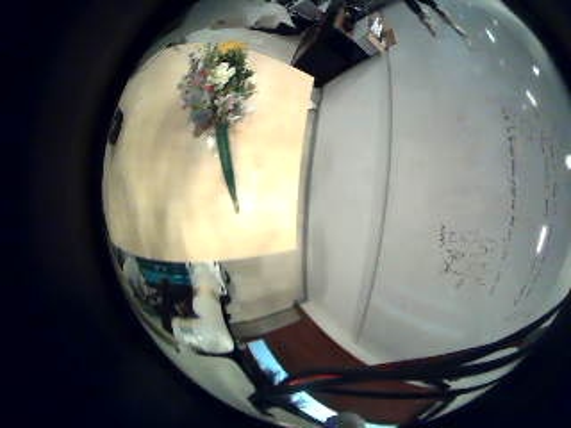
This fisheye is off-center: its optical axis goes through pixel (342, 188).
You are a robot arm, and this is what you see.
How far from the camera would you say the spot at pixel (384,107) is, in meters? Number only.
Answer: 0.739
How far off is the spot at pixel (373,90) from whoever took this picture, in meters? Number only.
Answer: 0.797
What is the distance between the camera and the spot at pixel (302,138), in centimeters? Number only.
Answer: 49.8
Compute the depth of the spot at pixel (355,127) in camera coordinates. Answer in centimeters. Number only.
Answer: 89.7
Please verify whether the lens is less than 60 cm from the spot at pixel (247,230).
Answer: yes
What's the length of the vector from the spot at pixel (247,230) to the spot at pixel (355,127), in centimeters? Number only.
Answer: 88.0
